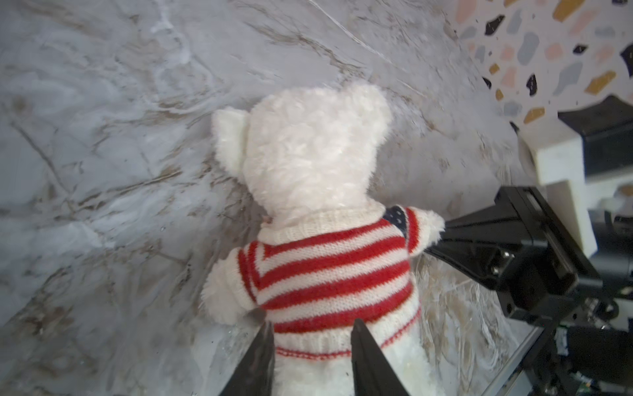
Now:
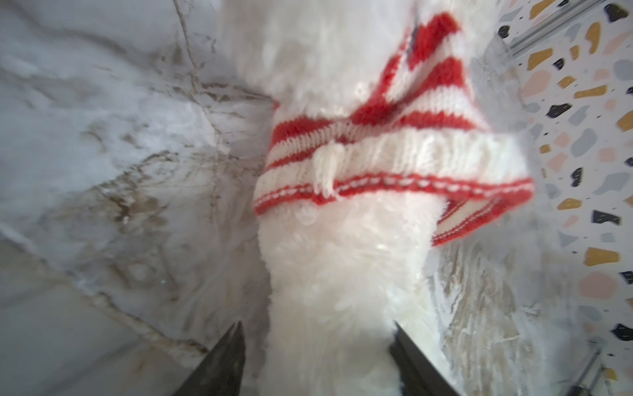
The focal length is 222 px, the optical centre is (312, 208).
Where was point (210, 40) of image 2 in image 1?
[77, 164]
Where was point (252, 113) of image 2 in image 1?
[129, 204]
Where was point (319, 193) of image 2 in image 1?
moved
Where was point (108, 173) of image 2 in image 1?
[20, 304]
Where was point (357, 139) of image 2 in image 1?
moved
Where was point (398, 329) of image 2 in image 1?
moved
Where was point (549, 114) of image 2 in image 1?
[487, 32]
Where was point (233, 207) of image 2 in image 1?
[128, 286]
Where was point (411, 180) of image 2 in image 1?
moved
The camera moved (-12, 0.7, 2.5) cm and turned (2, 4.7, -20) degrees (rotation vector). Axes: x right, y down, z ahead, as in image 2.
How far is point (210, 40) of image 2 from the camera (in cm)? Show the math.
In image 1: (77, 164)
Lens distortion: small, but non-square pixels can throw off triangulation
Estimated depth ≈ 14.6 cm
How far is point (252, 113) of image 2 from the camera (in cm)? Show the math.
In image 1: (129, 204)
Lens distortion: small, but non-square pixels can throw off triangulation
Estimated depth ≈ 15.2 cm
